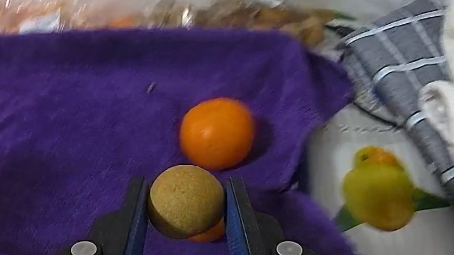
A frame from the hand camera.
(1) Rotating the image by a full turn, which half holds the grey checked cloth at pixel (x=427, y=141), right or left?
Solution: right
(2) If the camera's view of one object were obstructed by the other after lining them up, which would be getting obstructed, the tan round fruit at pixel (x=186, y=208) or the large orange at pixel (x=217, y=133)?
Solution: the large orange
